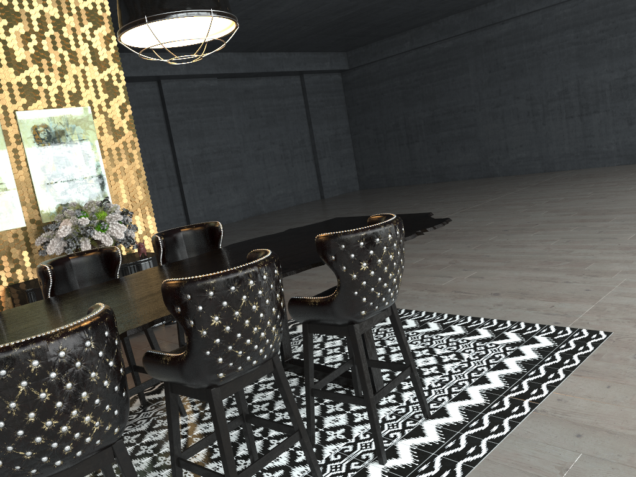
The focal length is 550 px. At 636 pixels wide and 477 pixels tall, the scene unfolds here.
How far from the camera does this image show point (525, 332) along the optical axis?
377cm

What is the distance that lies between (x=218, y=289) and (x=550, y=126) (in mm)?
13184

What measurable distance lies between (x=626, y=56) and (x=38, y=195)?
11.9 m

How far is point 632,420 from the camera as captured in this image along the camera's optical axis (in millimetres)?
2530

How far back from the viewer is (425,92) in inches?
614

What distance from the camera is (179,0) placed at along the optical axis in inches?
101

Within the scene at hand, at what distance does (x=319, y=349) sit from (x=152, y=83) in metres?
11.1

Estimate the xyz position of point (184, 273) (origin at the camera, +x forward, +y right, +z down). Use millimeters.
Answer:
(3030, -733, 224)

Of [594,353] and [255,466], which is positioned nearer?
[255,466]

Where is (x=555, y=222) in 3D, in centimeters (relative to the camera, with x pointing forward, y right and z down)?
(732, 316, -14)

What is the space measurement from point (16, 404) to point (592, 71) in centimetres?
1361

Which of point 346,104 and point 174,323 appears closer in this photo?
point 174,323

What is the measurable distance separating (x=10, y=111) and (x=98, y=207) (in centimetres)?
123

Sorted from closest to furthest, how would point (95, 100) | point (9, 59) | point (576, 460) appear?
point (576, 460), point (9, 59), point (95, 100)

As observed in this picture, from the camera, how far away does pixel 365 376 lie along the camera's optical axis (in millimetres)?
2504

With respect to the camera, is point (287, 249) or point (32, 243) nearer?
point (287, 249)

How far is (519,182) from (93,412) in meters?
12.3

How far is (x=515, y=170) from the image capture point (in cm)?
1422

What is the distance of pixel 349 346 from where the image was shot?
3013mm

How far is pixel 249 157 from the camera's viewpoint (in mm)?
15386

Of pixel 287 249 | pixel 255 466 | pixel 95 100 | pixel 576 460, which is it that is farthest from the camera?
pixel 95 100

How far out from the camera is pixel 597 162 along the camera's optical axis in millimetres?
12759

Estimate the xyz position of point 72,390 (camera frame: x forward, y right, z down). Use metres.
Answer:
(1.53, -0.68, 0.44)
